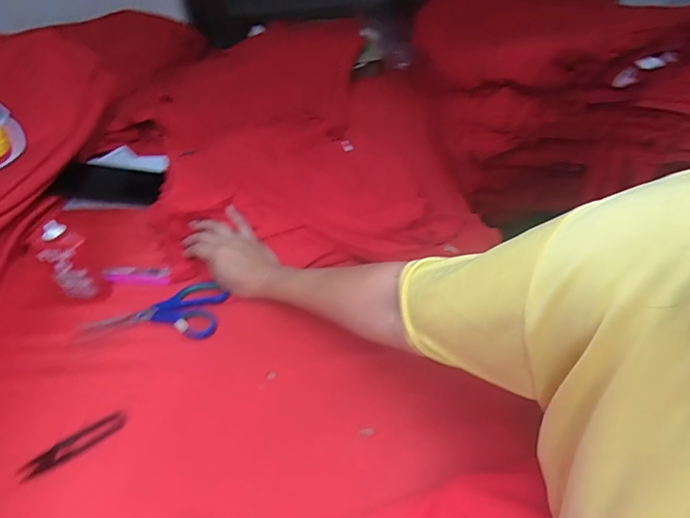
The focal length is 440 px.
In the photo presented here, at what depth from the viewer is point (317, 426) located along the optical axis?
465 mm

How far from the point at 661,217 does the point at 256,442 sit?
400mm

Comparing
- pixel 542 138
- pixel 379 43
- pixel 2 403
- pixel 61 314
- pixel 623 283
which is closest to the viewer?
pixel 623 283

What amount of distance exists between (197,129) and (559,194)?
0.725 meters

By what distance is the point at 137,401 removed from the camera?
476mm

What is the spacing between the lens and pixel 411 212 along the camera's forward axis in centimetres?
64.6

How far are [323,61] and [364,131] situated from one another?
1.053ft

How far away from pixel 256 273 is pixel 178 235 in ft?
0.521

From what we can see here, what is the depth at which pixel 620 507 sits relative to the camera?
0.710 feet

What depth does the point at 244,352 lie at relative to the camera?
52.4 cm

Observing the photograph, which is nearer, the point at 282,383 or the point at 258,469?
the point at 258,469

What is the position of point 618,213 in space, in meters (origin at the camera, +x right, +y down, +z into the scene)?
(0.136, -0.023, 0.218)

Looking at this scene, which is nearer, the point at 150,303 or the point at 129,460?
the point at 129,460

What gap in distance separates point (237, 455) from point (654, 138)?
77.7 centimetres

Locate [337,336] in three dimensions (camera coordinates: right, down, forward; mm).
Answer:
(-9, 96, 537)

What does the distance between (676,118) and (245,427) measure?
769 mm

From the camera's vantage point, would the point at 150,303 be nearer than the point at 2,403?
No

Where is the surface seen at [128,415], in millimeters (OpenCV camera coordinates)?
(-232, 167, 465)

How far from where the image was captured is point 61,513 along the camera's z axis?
0.403 metres

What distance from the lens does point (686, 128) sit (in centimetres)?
67.4

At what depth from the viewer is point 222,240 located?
57.8 centimetres

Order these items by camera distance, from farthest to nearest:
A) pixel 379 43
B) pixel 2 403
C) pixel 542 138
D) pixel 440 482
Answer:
pixel 379 43 > pixel 542 138 > pixel 2 403 > pixel 440 482

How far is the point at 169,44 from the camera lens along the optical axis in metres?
1.030
